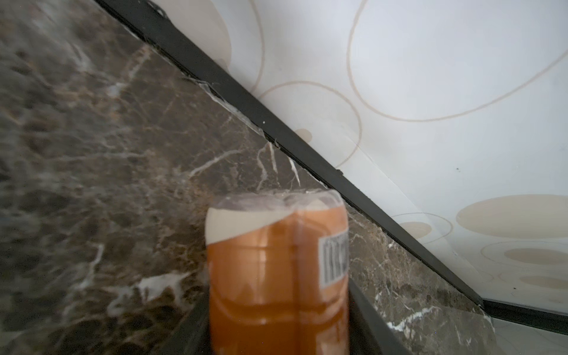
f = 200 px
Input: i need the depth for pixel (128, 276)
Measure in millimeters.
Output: 82 millimeters
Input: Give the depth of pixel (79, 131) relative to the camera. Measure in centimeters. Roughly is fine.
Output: 8 centimeters
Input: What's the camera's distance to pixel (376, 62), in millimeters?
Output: 125 millimeters
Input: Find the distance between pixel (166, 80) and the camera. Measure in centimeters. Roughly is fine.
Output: 10 centimeters
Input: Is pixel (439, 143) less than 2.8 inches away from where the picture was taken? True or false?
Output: False
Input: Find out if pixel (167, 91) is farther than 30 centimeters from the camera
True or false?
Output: False
